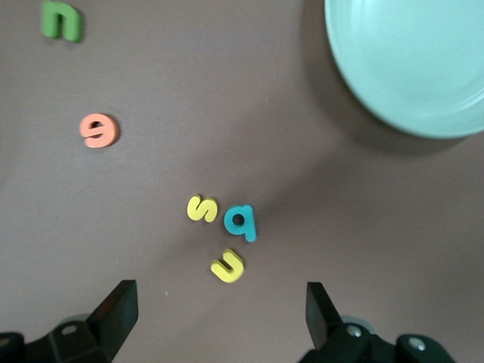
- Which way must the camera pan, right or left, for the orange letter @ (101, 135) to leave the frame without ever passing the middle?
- right
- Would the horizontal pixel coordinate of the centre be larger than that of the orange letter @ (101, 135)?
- yes
